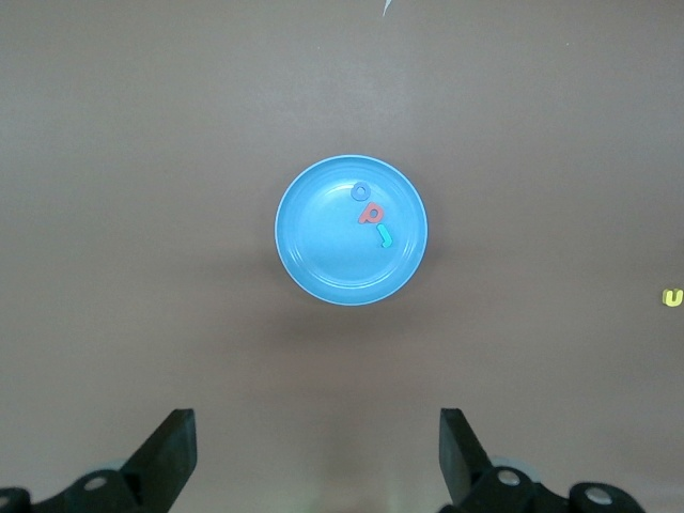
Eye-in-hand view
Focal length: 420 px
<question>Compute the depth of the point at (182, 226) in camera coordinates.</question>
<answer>Roughly 0.559 meters.</answer>
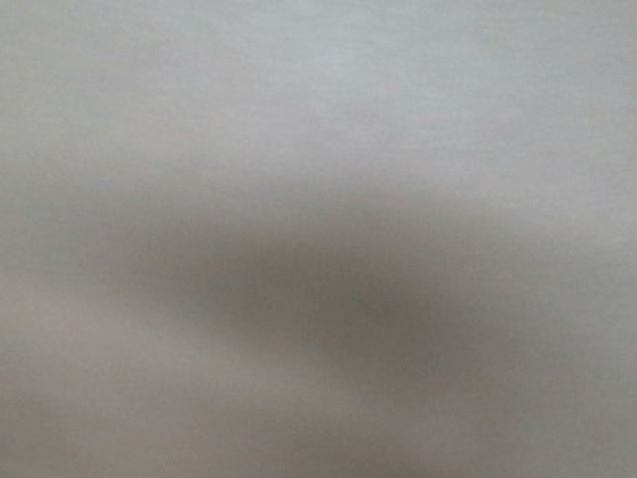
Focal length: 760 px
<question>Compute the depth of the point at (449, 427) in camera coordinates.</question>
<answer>Roughly 0.214 meters.</answer>
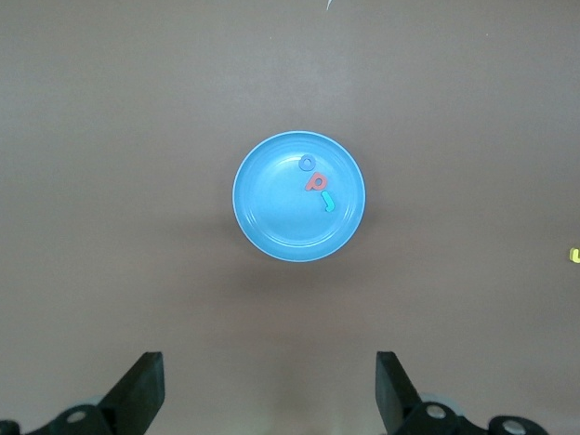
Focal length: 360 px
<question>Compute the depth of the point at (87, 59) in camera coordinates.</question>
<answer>Roughly 0.523 meters.</answer>
